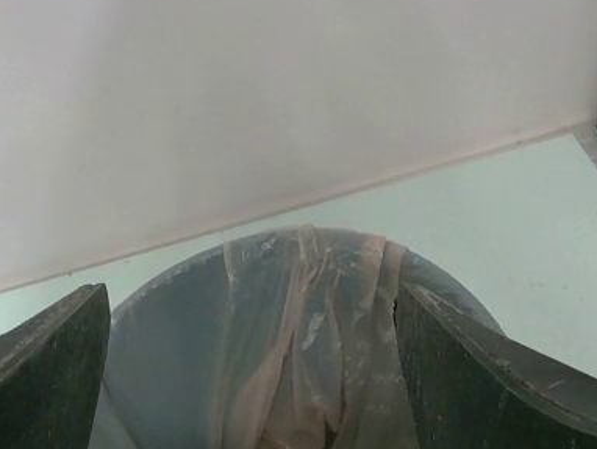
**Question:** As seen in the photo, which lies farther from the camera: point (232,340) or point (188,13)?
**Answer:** Point (188,13) is the farther one.

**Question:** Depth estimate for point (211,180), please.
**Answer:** Roughly 73.6 cm from the viewpoint.

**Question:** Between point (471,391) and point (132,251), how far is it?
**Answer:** ~74.0 cm

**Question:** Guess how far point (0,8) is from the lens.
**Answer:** 56.1 cm or so.

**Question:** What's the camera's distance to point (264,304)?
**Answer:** Depth: 34.9 cm.

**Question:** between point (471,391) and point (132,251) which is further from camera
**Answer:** Point (132,251).

